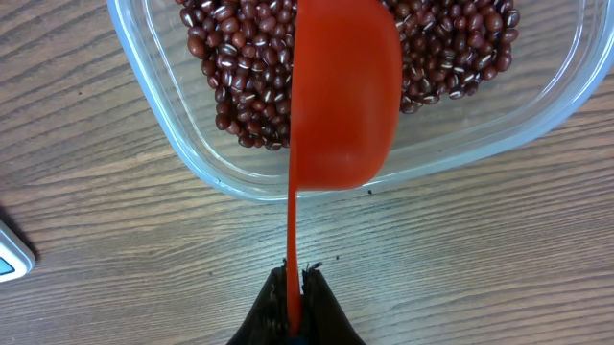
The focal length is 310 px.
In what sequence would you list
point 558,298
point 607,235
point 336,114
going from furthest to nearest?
point 558,298
point 607,235
point 336,114

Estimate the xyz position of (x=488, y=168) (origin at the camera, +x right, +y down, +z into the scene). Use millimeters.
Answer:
(118, -2, 197)

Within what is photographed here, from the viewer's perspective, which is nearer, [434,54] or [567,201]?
[434,54]

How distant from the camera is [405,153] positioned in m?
0.12

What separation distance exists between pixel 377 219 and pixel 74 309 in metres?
0.26

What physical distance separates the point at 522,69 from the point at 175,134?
183mm

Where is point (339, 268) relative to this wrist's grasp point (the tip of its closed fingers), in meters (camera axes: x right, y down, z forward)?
(0.026, 0.038, 0.138)

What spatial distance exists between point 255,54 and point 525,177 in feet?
0.60

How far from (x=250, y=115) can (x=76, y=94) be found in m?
0.12

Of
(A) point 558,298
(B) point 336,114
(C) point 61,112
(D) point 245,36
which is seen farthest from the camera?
(A) point 558,298

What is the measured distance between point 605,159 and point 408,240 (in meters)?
0.13

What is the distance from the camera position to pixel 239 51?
0.14m

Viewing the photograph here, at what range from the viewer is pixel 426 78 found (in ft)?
0.48

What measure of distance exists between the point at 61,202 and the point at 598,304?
1.331 feet

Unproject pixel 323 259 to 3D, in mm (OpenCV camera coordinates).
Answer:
(14, 65, 230)

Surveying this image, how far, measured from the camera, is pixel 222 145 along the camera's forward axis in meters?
0.20

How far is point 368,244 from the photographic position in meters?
0.22

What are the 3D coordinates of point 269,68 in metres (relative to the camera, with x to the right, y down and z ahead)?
(-0.016, -0.047, 0.143)

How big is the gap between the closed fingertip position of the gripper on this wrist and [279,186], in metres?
0.04

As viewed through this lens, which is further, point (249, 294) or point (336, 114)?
point (249, 294)

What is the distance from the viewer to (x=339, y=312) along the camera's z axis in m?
0.07

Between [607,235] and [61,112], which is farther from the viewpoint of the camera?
[607,235]

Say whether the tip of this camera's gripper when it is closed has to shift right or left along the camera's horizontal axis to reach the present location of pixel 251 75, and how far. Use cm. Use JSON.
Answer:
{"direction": "left", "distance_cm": 2.4}

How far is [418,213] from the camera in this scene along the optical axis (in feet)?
0.69

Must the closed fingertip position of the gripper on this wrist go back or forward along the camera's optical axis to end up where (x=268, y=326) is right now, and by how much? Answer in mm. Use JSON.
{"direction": "back", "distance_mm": 35}

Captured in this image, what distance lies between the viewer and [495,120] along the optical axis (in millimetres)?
182

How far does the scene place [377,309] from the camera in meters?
0.25
